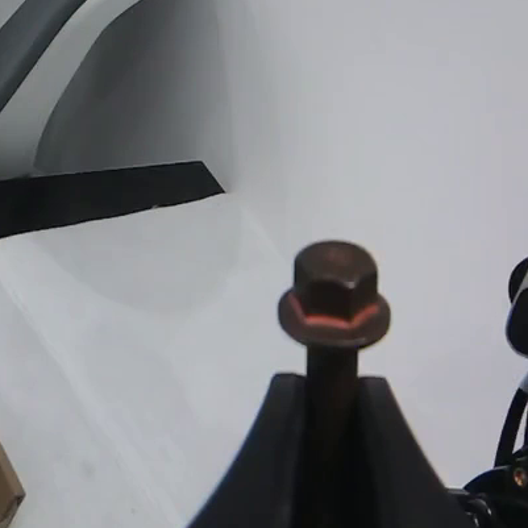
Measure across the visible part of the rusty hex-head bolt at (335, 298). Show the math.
Physical span ≈ 1.7 cm
Endpoints: (332, 346), (339, 241)
Apparent span = √((339 − 332)² + (346 − 241)²) = 105 px
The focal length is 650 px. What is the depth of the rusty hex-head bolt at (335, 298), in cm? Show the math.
Depth = focal length × physical span ÷ apparent span = 650 × 1.7 ÷ 105 = 10.5 cm
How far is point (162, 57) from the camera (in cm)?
66.5
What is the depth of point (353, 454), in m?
0.105
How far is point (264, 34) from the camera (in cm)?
59.2
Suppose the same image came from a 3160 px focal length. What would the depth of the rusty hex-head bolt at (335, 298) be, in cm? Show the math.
Depth = focal length × physical span ÷ apparent span = 3160 × 1.7 ÷ 105 = 51.2 cm
